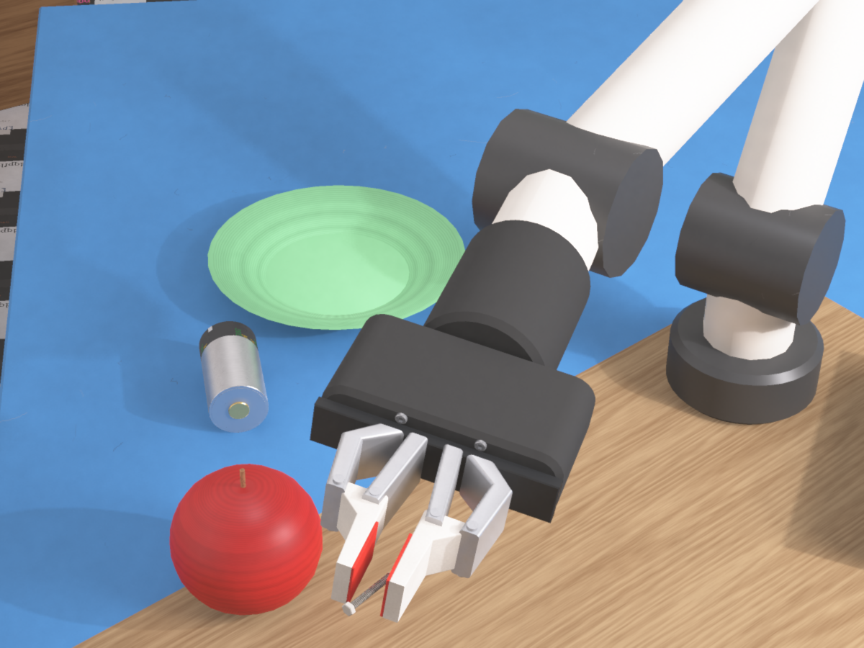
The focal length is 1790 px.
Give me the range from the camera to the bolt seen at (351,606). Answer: 66.1 cm.
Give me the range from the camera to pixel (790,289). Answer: 94.5 cm.
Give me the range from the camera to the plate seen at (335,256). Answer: 112.8 cm.
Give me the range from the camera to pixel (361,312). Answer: 108.0 cm.
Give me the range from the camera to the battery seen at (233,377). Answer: 98.0 cm.
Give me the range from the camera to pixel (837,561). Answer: 91.7 cm.
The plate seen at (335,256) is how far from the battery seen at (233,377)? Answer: 17.1 cm.
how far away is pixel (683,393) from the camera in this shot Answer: 101.2 cm.
